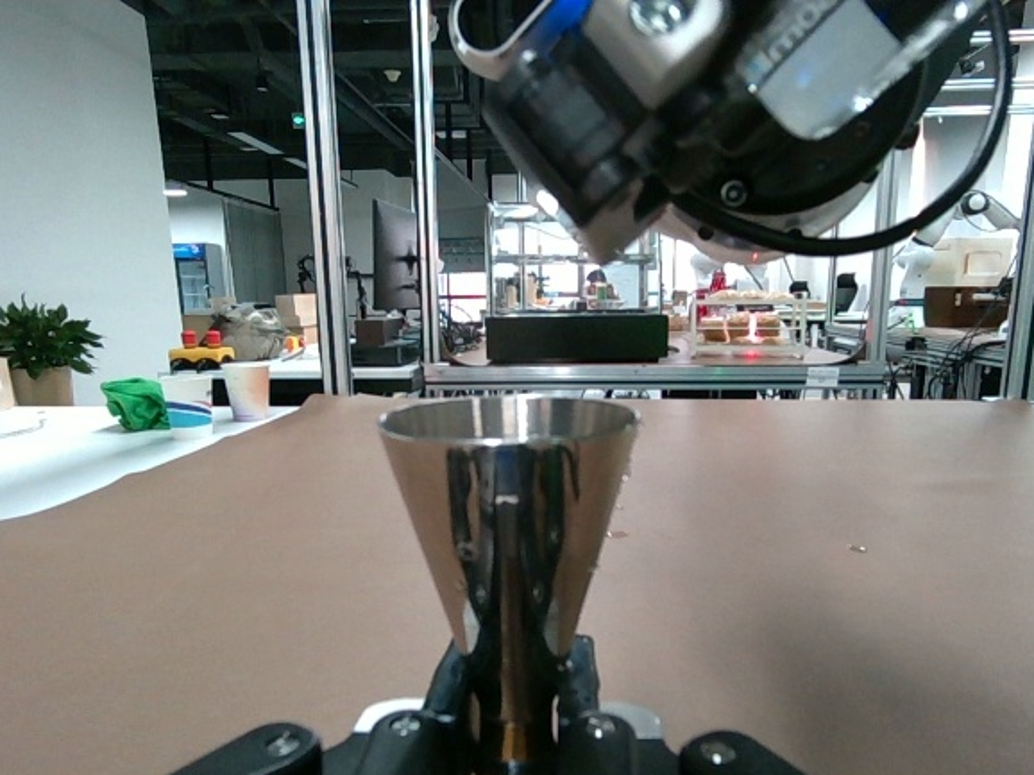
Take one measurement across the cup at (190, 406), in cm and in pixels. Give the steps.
Physical size ≈ 5.6 cm
Opposite edges: (166, 408), (209, 405)
Apparent size = √((209 - 166)² + (408 - 405)²) = 43 px
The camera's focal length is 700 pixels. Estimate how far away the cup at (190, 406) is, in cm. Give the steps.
Distance from the camera = focal length × physical size / apparent size = 700 × 5.6 / 43 = 91.2 cm
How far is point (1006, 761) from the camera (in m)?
0.270
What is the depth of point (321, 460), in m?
0.774
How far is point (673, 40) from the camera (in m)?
0.194
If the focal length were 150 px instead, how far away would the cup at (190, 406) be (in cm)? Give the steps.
Distance from the camera = focal length × physical size / apparent size = 150 × 5.6 / 43 = 19.5 cm
